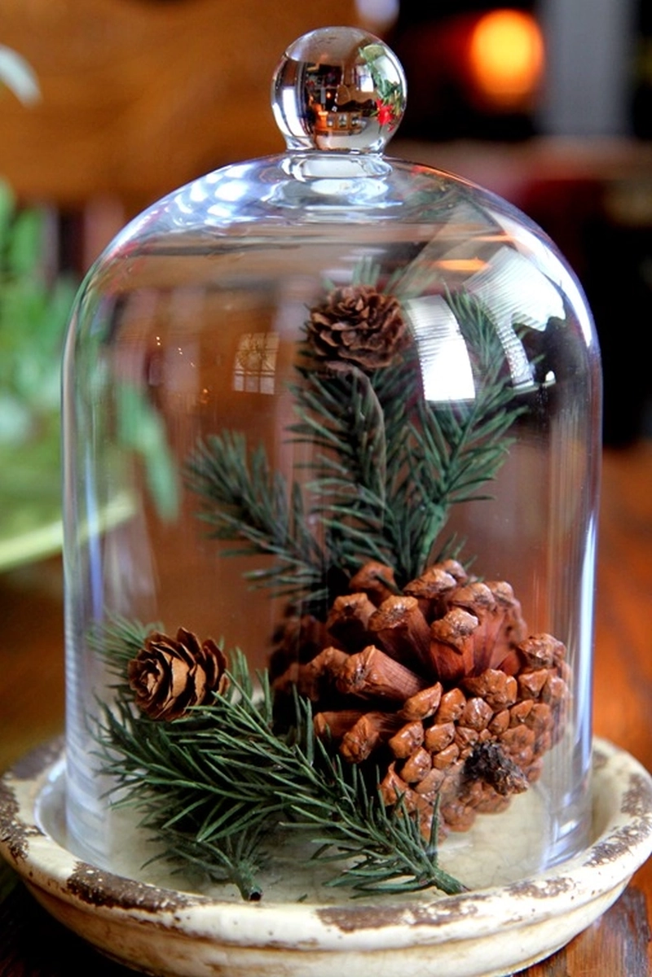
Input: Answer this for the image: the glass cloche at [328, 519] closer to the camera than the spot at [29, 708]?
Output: Yes.
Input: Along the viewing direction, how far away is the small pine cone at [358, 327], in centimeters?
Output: 44.9 centimeters.
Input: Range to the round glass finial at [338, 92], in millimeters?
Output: 437 millimeters.
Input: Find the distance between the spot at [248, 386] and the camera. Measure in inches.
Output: 17.7 inches.
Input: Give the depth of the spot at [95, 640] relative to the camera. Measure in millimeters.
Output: 471 millimeters.
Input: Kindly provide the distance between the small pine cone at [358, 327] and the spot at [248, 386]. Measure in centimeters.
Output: 2.9 centimeters.
